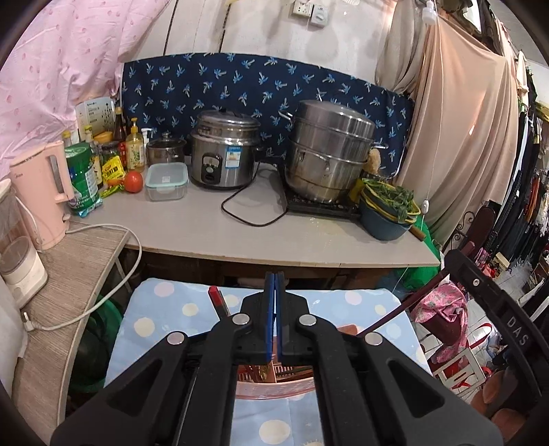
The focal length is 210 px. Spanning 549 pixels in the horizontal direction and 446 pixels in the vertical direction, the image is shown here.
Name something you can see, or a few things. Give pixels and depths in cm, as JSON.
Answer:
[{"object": "red-tipped utensil", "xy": [217, 298], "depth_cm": 17.4}, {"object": "grey tabletop", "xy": [240, 233], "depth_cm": 56.9}]

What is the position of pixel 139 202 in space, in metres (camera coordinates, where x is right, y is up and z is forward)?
(-0.442, 0.064, 0.584)

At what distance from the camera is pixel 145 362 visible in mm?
48

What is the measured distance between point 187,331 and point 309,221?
19.58 inches

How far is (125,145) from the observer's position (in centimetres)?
65.1

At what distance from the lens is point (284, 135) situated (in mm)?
936

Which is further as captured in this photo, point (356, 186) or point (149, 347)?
point (356, 186)

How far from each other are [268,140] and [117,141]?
67.8 centimetres

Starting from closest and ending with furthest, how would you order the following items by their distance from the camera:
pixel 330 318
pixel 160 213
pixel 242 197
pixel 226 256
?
pixel 330 318, pixel 226 256, pixel 160 213, pixel 242 197

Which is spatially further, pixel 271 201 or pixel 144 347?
pixel 271 201

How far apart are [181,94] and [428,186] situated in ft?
4.21

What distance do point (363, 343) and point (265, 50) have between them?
109.9 centimetres

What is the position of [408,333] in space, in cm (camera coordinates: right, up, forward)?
(33.8, -28.2, 40.3)

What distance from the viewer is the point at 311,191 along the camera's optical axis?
69.1 centimetres

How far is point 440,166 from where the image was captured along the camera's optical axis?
0.86 metres

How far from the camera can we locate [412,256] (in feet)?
2.13

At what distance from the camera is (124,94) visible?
680 mm

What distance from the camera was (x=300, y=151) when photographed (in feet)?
2.09
